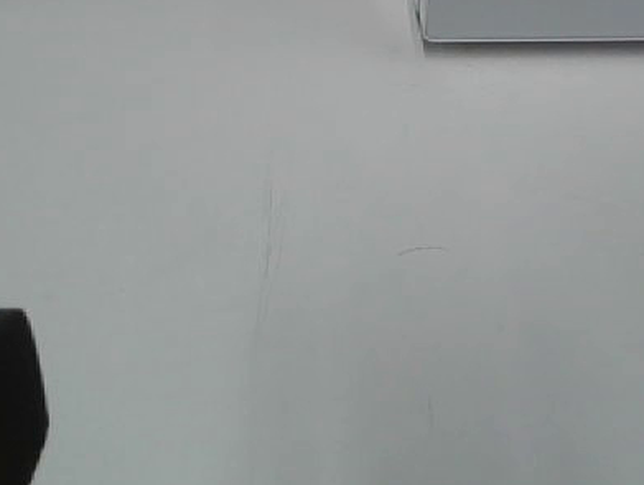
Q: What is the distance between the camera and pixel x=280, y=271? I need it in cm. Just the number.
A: 44.7
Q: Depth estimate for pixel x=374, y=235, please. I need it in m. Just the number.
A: 0.458
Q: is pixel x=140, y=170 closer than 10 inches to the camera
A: no
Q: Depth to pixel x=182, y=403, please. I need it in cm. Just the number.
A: 40.6
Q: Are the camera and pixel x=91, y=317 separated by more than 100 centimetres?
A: no
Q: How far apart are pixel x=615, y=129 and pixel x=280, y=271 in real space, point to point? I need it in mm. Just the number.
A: 229
